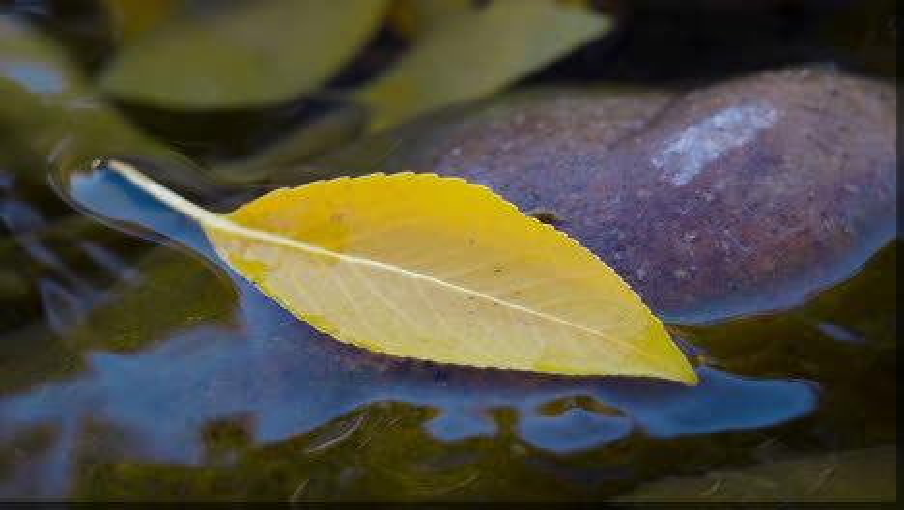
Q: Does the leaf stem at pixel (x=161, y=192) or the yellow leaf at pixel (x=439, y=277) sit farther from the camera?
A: the leaf stem
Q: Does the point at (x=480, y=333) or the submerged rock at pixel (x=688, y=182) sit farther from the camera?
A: the submerged rock at pixel (x=688, y=182)
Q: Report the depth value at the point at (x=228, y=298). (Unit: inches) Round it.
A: 6 inches
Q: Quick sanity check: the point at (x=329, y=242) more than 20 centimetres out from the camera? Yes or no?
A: no
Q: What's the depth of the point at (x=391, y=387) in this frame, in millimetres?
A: 145 millimetres
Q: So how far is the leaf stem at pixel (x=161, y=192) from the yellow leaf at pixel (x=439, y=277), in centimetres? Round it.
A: 5 centimetres
